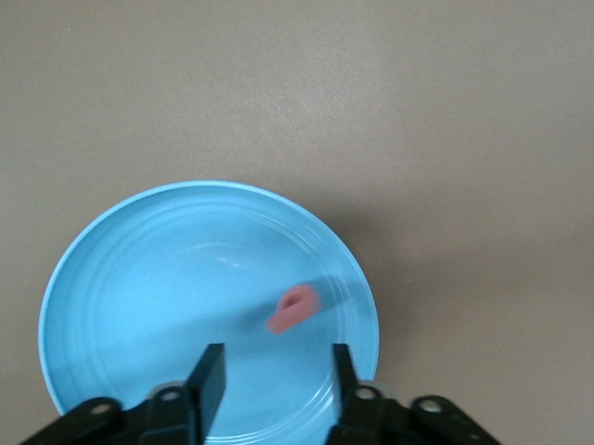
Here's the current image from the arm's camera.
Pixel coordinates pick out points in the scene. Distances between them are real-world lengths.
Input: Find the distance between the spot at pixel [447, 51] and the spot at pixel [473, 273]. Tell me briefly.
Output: Roughly 5.7 inches in a straight line.
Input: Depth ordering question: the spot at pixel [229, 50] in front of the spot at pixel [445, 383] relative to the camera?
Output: Yes.
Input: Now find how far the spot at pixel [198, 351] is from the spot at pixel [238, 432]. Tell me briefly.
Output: About 2.4 inches.
